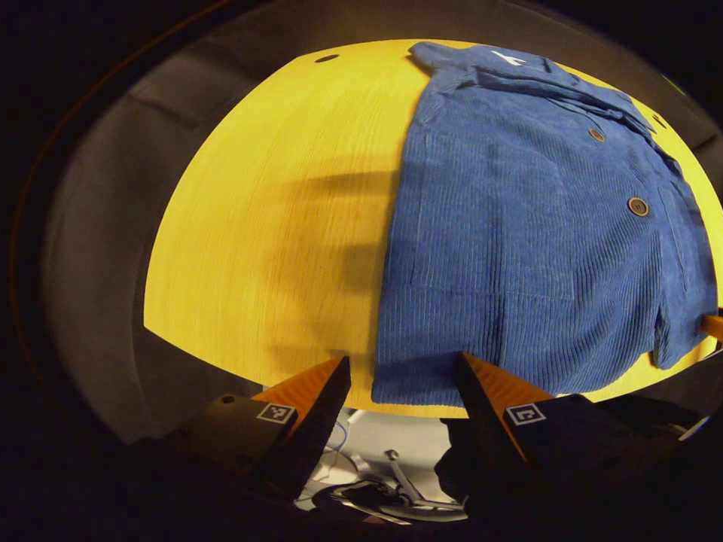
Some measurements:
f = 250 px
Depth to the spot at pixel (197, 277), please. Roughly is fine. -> 21 cm
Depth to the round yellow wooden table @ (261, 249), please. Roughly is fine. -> 19 cm
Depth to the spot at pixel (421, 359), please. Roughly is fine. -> 14 cm
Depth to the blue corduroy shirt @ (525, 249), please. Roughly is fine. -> 14 cm
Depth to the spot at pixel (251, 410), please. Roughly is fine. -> 8 cm
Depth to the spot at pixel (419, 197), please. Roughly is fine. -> 16 cm
